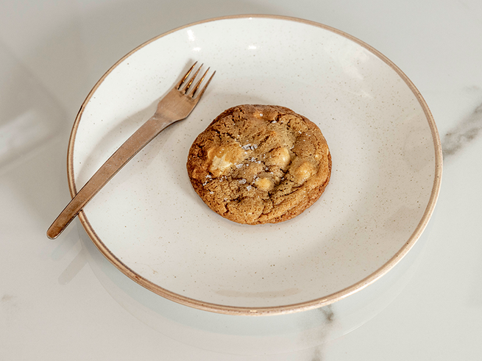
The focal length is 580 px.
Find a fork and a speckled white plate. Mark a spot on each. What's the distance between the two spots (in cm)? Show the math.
Fork: at (136, 143), depth ≈ 34.0 cm
Speckled white plate: at (260, 254), depth ≈ 31.8 cm
Offset across the image ≈ 9.5 cm
Depth offset = 34.0 − 31.8 = 2.2 cm
Straight-line distance = √(offset across the image² + depth offset²) = √(9.5² + 2.2²) = 9.8 cm
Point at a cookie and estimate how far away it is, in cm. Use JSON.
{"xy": [259, 163], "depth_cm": 33.5}
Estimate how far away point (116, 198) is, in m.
0.331
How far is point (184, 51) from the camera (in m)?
0.377
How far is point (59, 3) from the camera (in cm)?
44.2
